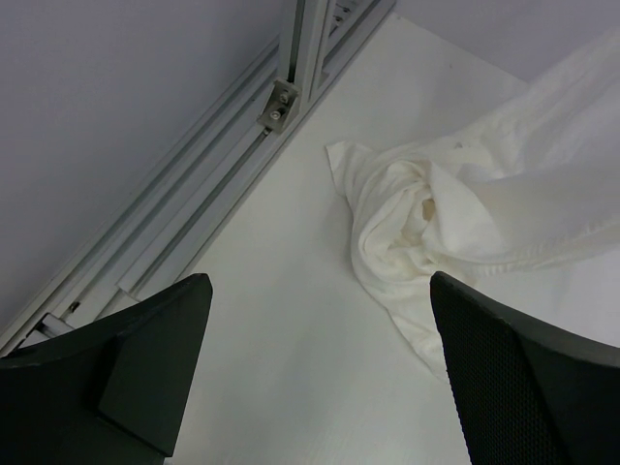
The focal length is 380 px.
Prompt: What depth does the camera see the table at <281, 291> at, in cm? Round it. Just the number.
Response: 41

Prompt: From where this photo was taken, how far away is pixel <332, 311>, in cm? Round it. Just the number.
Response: 41

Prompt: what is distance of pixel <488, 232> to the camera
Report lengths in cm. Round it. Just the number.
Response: 34

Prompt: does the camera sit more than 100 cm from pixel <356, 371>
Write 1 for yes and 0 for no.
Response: 0

